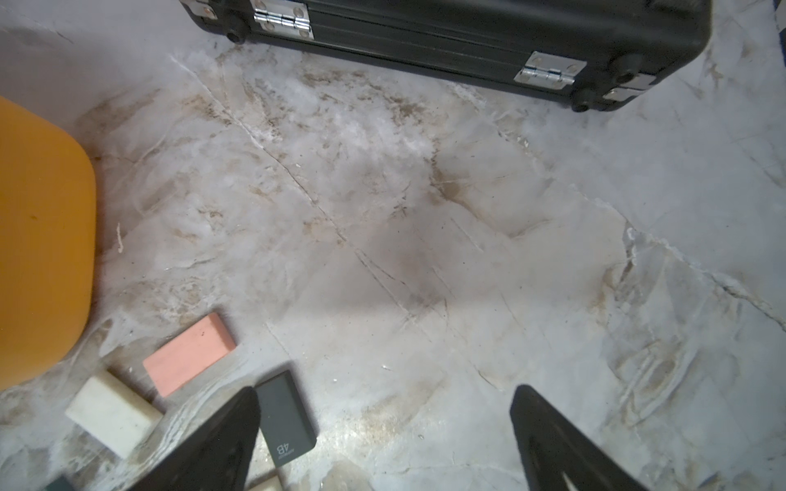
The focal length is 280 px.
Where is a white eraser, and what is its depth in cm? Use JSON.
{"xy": [107, 410], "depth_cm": 15.8}
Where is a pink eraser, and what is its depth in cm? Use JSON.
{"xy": [200, 346], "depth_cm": 16.4}
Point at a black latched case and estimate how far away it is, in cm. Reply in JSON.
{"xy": [585, 53], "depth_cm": 15.2}
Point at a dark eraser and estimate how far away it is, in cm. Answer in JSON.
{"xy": [287, 430], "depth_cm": 16.2}
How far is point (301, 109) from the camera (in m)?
0.189
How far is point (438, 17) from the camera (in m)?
0.146
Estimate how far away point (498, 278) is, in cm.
18.7
